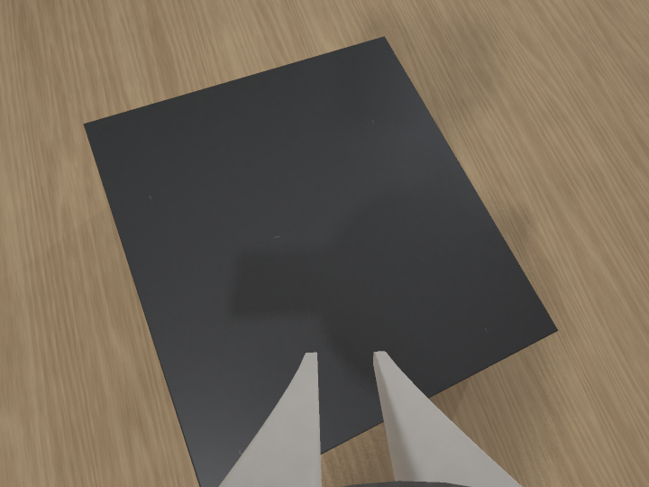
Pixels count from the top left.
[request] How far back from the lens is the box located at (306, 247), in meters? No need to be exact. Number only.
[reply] 0.20
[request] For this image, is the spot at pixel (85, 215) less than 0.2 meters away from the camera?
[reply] no
